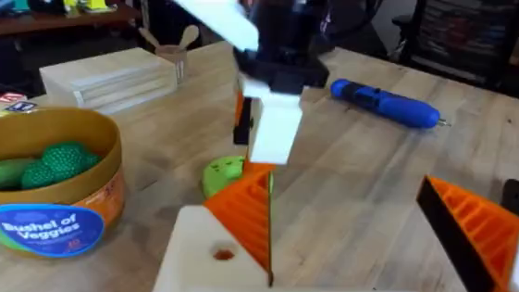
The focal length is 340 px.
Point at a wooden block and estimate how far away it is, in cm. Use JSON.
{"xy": [112, 75], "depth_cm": 54.2}
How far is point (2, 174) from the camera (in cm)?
29.6
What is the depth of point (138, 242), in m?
0.35
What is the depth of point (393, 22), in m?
1.73
